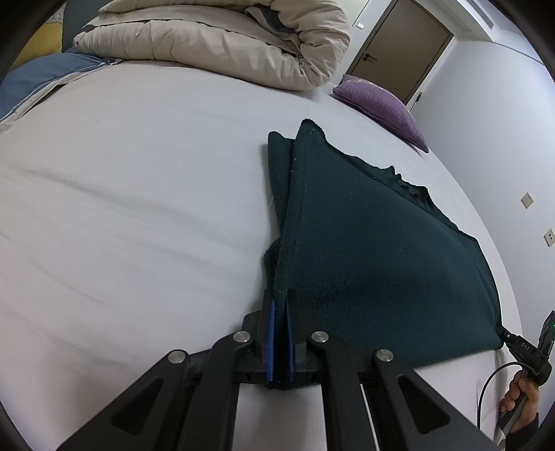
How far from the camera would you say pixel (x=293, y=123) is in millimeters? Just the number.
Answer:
304
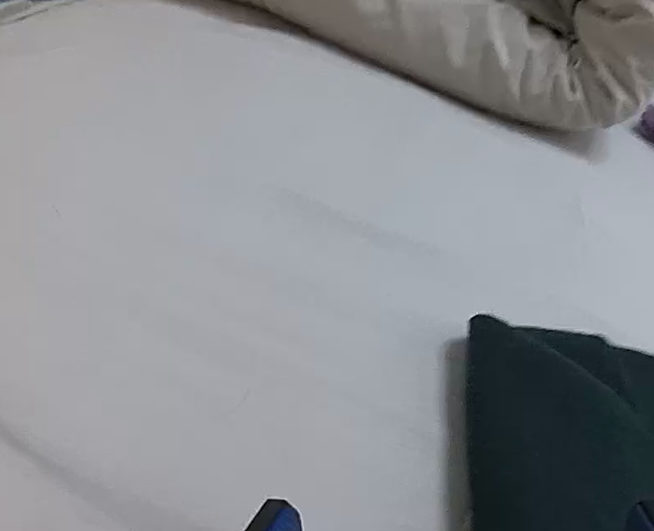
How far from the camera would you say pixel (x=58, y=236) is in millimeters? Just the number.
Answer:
217
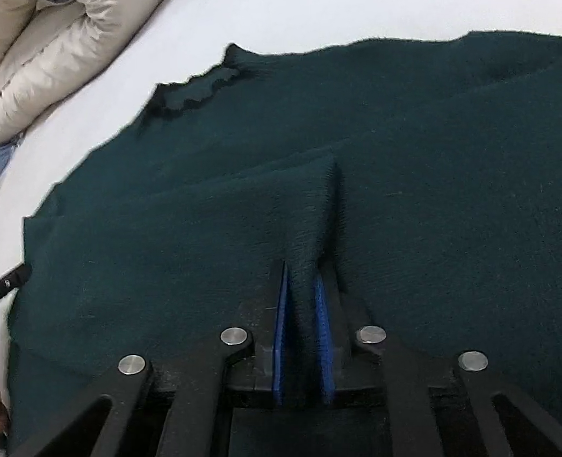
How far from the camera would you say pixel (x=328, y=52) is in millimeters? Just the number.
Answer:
188
